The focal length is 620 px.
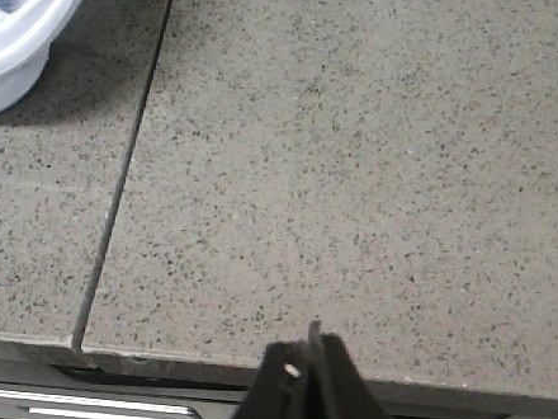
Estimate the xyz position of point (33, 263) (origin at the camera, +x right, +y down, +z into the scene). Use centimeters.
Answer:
(-10.8, 2.4, 28.0)

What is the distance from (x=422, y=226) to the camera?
28.2 cm

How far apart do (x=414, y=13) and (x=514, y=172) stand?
0.359ft

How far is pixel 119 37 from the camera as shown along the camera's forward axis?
342 millimetres

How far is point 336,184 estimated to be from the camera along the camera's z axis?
0.294 metres

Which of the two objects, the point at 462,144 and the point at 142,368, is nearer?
the point at 142,368

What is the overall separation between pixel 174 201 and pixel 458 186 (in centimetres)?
13.3

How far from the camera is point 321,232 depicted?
0.928ft

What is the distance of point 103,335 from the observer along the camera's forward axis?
0.864 ft

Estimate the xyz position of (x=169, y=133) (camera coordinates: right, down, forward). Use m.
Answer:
(-0.054, -0.037, 0.311)

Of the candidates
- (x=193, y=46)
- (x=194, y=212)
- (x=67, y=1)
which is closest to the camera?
(x=67, y=1)

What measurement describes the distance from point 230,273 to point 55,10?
13.0 cm

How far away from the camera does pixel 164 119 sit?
31.5cm

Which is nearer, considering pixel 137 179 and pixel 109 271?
pixel 109 271

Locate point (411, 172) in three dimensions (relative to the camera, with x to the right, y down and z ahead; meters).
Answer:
(0.063, -0.018, 0.296)

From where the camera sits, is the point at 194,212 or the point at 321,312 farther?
the point at 194,212

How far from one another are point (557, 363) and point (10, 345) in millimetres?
226

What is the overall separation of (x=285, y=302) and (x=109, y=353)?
0.076 metres

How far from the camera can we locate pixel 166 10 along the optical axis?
0.351 metres

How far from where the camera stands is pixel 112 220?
29.0cm

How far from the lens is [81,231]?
11.30 inches

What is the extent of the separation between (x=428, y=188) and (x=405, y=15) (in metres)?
0.109

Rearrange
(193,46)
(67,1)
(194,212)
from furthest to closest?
(193,46) → (194,212) → (67,1)
